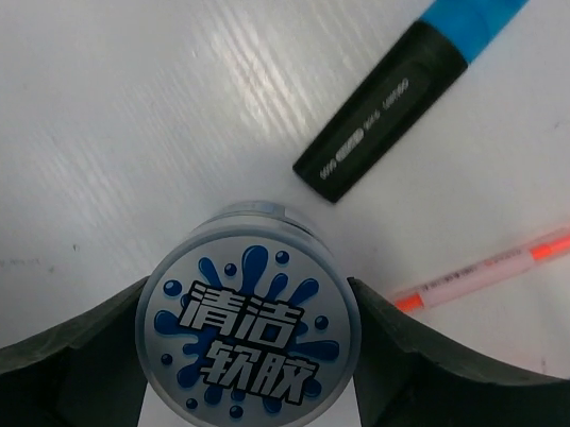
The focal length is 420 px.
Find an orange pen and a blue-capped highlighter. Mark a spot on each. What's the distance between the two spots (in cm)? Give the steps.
Orange pen: at (469, 279), depth ≈ 18.2 cm
Blue-capped highlighter: at (469, 14), depth ≈ 15.0 cm
Gap across the image ≈ 10.1 cm
Depth gap = 18.2 − 15.0 = 3.2 cm
Straight-line distance = √(gap across the image² + depth gap²) = √(10.1² + 3.2²) = 10.6 cm
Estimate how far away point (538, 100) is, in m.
0.17
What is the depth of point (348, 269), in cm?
18.2
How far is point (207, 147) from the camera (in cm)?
17.5
